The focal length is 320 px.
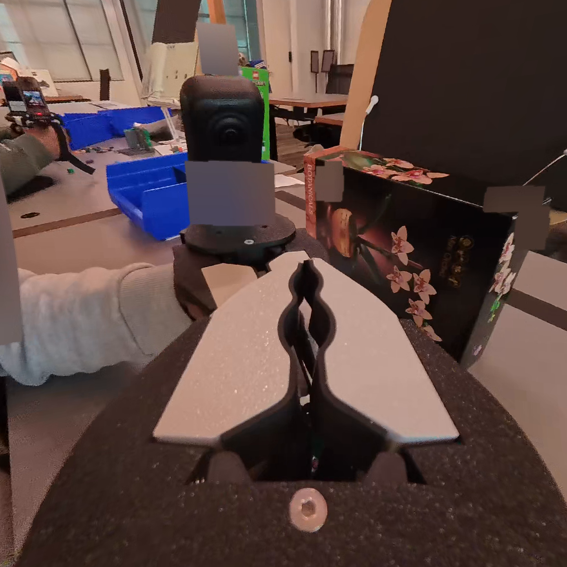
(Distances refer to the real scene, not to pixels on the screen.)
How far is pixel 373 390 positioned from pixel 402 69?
0.46 metres

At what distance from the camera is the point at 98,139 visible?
4.918 ft

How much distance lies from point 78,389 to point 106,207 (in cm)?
55.9

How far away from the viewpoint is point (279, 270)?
118 mm

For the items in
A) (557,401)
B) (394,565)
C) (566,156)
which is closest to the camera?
(394,565)

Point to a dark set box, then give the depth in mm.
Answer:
[414,253], 307 mm

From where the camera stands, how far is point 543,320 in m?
0.39

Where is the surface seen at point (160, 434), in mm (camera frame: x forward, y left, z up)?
(65, 24, -31)

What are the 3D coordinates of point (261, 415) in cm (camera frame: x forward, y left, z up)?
(6.7, 0.4, -2.8)

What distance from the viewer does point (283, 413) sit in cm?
6.9

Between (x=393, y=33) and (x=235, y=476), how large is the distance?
0.52 metres

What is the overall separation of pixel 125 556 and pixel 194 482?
0.01 m

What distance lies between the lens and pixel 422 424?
0.06 metres

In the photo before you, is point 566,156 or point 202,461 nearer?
point 202,461

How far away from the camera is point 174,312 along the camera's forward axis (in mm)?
291

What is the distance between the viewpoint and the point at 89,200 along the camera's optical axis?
0.84 meters

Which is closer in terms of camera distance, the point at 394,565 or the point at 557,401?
the point at 394,565

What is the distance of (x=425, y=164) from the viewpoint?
0.39 meters
